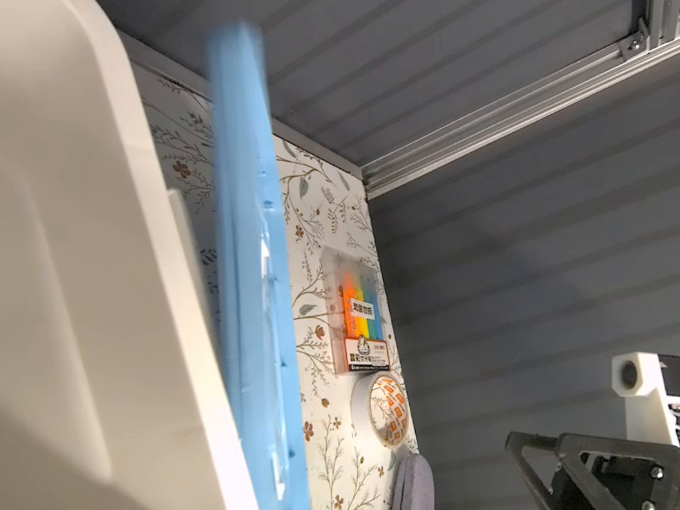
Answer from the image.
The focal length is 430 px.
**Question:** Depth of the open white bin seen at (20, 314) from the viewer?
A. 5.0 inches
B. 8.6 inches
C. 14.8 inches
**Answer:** B

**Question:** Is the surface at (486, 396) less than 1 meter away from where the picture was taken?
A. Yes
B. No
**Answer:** A

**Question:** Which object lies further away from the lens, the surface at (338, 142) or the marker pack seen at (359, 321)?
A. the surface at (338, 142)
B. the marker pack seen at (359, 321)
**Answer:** A

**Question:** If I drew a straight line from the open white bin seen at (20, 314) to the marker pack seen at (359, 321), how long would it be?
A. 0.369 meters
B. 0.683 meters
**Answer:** A

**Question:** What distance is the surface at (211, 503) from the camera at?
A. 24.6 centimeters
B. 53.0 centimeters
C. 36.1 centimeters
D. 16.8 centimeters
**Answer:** D

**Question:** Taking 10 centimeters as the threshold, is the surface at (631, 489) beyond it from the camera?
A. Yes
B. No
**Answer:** A

